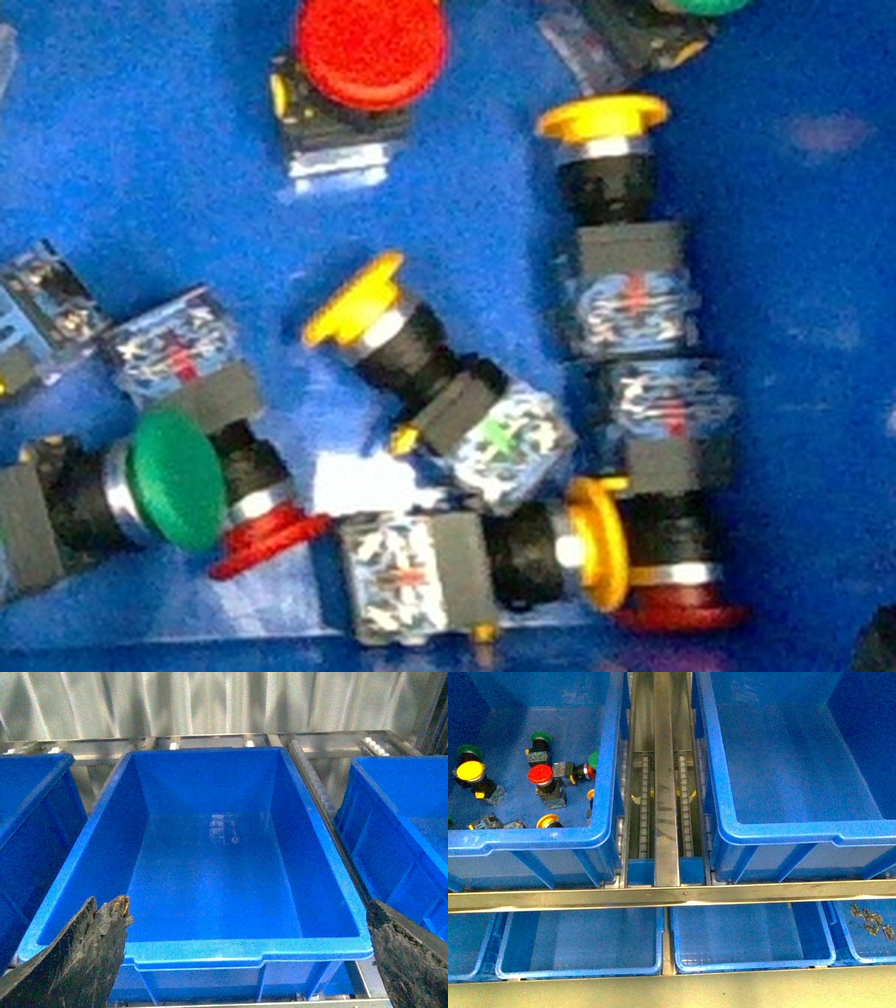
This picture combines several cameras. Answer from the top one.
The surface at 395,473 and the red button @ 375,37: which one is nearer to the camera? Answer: the red button @ 375,37
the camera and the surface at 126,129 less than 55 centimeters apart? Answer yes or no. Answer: yes
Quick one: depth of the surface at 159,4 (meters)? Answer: approx. 0.365 meters
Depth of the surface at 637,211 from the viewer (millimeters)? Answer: approx. 362 millimeters
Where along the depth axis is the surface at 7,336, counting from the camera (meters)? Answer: approx. 0.307 meters
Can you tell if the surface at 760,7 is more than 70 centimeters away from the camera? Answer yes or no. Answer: no
